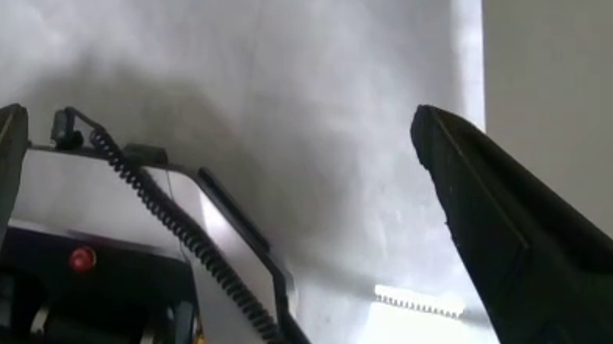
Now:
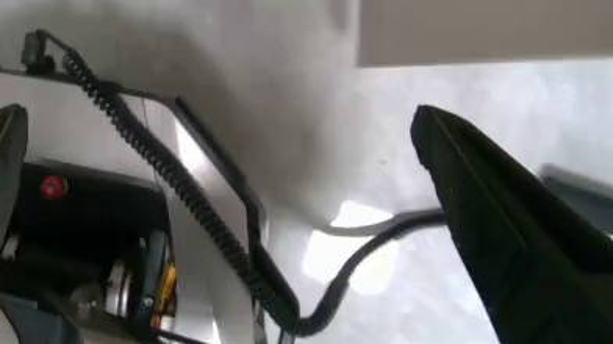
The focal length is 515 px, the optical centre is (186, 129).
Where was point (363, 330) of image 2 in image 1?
out of view
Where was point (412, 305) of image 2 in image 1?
out of view
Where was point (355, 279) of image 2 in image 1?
out of view
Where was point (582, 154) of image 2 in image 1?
out of view
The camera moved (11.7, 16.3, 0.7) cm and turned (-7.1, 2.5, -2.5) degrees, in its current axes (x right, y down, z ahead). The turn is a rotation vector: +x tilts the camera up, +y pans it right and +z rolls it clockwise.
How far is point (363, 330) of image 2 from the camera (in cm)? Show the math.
Same point in image 1: out of view, so can't triangulate
Depth by eye ≈ 75.1 cm
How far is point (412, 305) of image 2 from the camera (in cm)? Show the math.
Same point in image 1: out of view, so can't triangulate
Depth by eye ≈ 72.9 cm
